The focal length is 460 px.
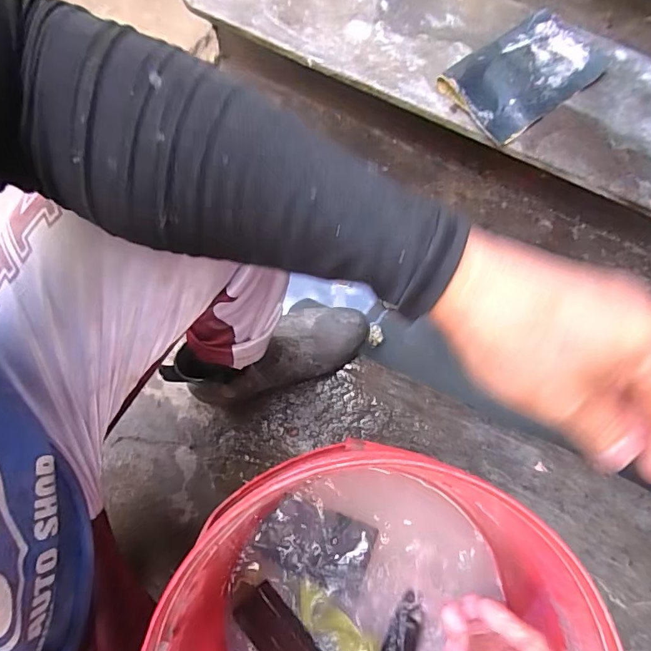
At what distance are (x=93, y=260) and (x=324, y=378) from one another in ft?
1.438

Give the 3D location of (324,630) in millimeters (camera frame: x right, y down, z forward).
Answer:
(0, 293, 429)

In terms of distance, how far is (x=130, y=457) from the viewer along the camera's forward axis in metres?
0.672

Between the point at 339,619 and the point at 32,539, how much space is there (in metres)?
0.287

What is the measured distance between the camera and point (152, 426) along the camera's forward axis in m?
0.683

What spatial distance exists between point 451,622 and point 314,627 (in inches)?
5.77

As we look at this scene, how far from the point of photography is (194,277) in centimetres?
31.7

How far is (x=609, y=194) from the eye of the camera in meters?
0.315

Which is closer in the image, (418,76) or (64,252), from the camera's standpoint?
(64,252)

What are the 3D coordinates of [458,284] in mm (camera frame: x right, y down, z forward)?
(54, -16, 186)

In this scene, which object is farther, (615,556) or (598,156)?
(615,556)

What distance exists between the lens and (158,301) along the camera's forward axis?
31.6 centimetres

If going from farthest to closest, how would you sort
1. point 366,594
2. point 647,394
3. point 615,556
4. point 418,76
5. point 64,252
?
1. point 615,556
2. point 366,594
3. point 418,76
4. point 64,252
5. point 647,394

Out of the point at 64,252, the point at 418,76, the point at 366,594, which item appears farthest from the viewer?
the point at 366,594

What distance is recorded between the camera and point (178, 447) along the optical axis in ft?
2.218

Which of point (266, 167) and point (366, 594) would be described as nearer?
point (266, 167)

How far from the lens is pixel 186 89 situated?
0.668ft

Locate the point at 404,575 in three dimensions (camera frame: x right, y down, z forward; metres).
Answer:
(0.079, 0.247, 0.440)

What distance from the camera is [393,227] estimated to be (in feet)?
0.606

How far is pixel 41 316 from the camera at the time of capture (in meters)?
0.315

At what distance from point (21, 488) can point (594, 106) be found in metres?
0.451

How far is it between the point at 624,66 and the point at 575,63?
0.040m

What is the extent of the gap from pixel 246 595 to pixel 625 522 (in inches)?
21.22
